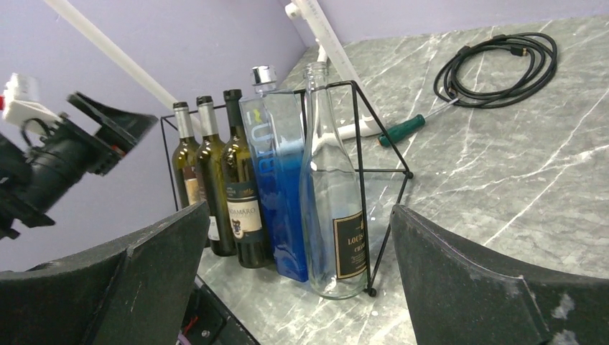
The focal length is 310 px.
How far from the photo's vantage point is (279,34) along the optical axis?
3.062 feet

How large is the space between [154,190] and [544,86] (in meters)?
0.834

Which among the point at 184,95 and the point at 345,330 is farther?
the point at 184,95

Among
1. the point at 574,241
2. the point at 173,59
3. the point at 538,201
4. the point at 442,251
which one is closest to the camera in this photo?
the point at 442,251

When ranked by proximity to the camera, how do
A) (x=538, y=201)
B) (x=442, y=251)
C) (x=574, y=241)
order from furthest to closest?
(x=538, y=201), (x=574, y=241), (x=442, y=251)

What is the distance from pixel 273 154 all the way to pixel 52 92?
50.7 centimetres

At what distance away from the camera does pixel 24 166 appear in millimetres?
354

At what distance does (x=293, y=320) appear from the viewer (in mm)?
472

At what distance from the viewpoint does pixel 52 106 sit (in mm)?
612

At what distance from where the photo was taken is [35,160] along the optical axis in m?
0.364

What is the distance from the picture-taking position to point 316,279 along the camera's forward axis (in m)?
0.418

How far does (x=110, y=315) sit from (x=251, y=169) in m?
0.421

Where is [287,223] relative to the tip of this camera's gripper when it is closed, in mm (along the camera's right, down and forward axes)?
(-26, 55, 295)

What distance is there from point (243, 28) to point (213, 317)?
2.348 ft

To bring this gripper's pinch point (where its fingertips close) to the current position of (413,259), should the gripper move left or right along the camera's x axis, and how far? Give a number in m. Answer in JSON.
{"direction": "right", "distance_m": 0.044}

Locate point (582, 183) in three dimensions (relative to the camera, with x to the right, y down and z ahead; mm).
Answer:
(326, 15, 369)

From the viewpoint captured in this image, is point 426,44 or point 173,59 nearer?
point 426,44

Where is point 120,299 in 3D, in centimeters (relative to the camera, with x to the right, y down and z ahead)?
(-5.0, 3.4, 8.1)

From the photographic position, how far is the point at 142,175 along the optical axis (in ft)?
2.491

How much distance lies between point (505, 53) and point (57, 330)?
2.188 ft

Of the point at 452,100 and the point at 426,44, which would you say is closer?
the point at 452,100

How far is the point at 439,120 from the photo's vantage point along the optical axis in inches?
21.24

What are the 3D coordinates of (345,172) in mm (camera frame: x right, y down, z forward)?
(44, 2, 388)

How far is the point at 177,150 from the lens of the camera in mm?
617

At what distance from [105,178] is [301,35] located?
2.249 ft

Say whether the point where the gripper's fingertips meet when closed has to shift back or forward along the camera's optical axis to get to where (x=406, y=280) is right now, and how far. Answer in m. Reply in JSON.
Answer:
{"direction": "back", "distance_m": 0.025}

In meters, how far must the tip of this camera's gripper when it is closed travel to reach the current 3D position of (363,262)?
0.281
